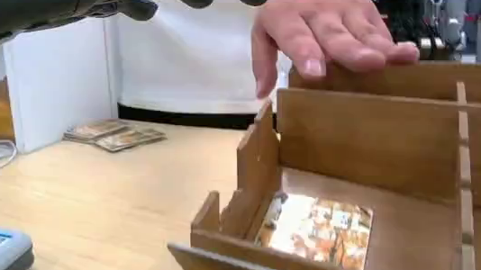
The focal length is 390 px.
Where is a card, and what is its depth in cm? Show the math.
Location: (316, 229)
Edges: (267, 214), (368, 241)
Size in the image = sqrt((368 - 267)^2 + (241 - 214)^2) = 105 px
True size: about 5.0 cm
Distance = focal length * true size / size in the image = 390 * 5.0 / 105 = 18.6 cm
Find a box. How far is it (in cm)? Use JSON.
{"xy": [465, 256], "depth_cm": 12.4}
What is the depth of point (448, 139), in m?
0.189
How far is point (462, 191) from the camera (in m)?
0.144
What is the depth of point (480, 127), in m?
0.177
